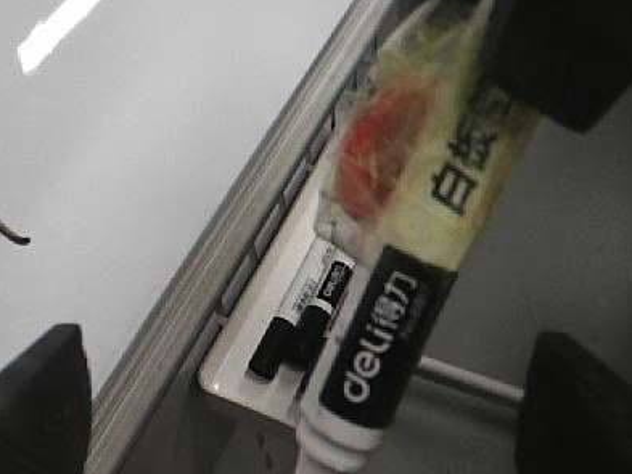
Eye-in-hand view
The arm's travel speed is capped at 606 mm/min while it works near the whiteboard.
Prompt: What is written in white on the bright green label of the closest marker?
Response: The label is black; it says "deli得力".

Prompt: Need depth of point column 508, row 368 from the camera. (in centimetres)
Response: 123.7 centimetres.

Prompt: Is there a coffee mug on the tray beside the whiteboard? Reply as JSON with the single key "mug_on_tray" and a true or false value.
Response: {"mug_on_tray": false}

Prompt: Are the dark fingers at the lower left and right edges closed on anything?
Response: No, they are apart with nothing pinched.

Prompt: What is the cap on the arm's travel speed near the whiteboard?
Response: 606 mm/min

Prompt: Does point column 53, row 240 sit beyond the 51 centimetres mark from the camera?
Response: No.

